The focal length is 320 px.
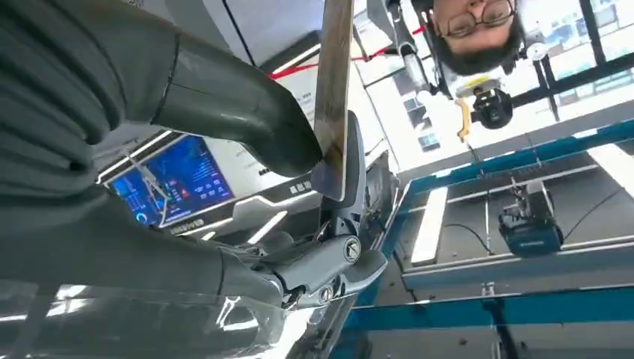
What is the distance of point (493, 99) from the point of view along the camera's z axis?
1900 mm

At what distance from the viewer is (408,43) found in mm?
1917

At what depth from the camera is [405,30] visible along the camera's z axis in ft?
6.316
